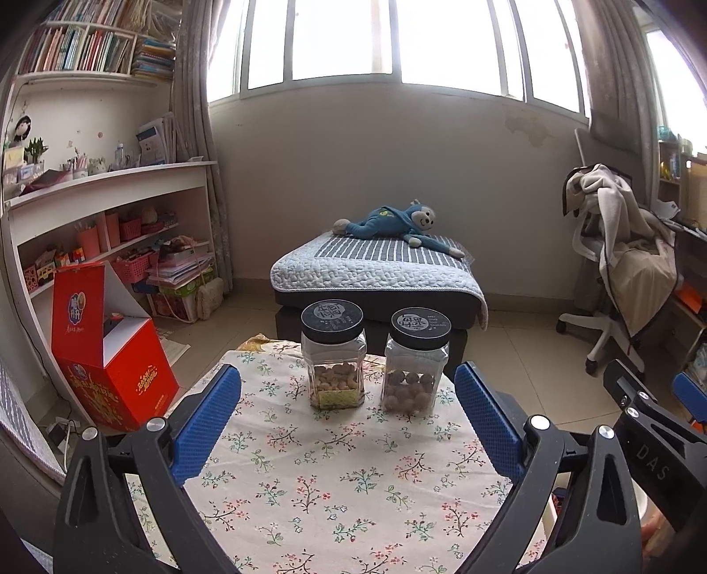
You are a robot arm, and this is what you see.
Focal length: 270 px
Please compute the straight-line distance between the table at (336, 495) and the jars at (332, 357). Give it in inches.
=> 8 in
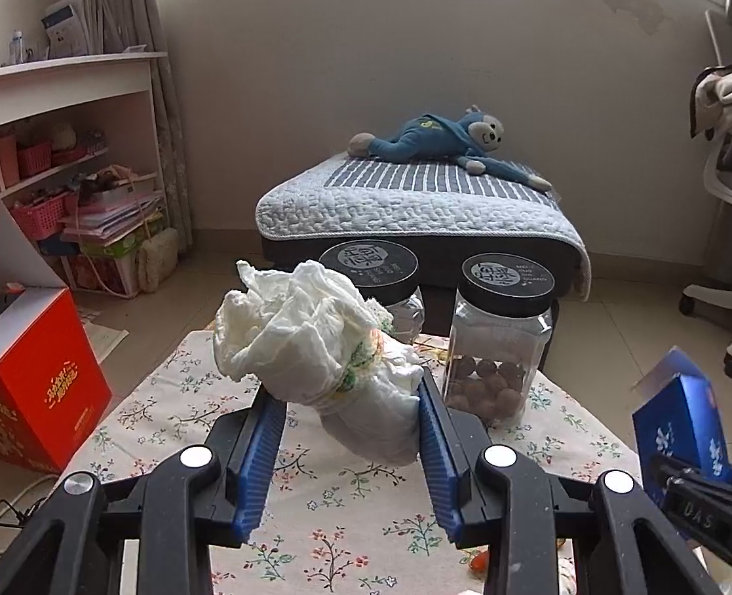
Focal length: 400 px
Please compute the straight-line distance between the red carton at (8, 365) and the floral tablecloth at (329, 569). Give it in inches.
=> 22 in
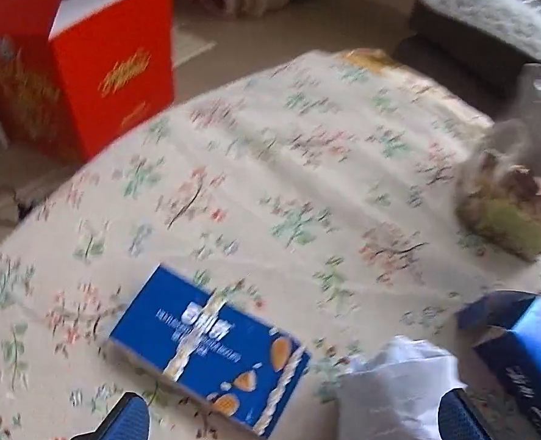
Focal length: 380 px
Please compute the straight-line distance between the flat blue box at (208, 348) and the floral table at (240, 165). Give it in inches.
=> 6 in
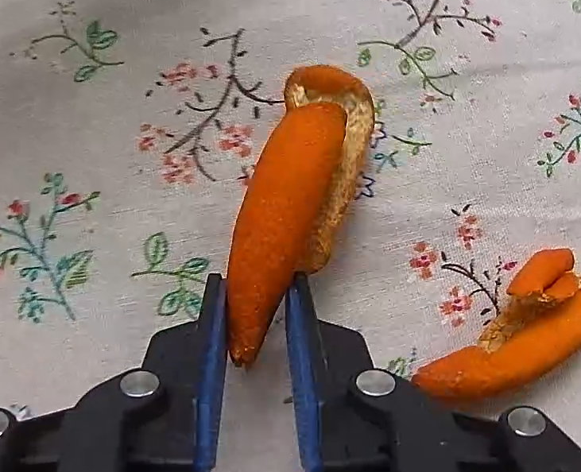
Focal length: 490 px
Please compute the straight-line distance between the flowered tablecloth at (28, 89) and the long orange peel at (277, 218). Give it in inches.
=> 4 in
